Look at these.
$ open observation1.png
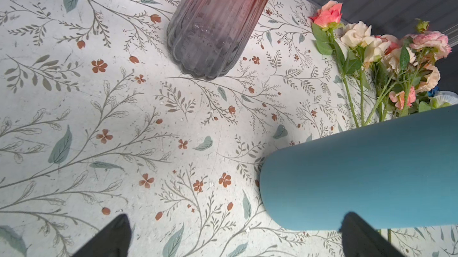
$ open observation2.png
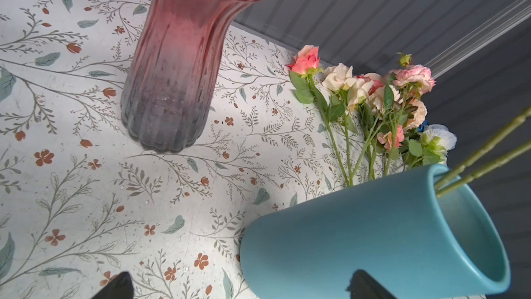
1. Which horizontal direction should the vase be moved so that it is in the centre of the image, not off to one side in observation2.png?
Left.
